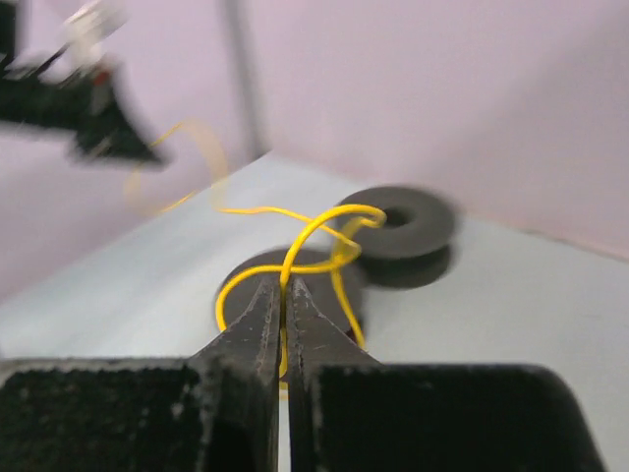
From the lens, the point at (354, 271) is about 57.3 centimeters away.
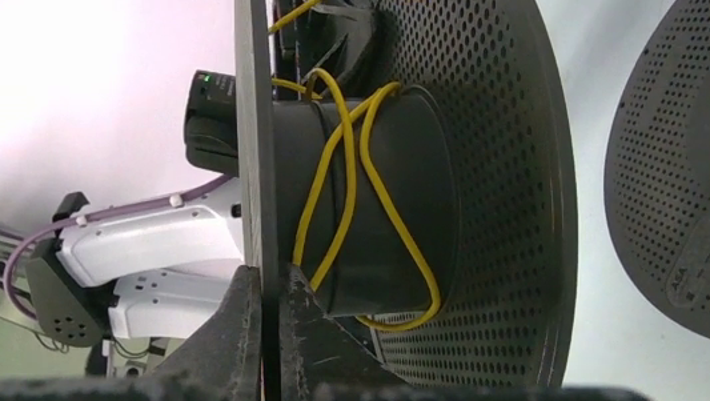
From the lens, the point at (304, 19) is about 32.1 centimeters away.
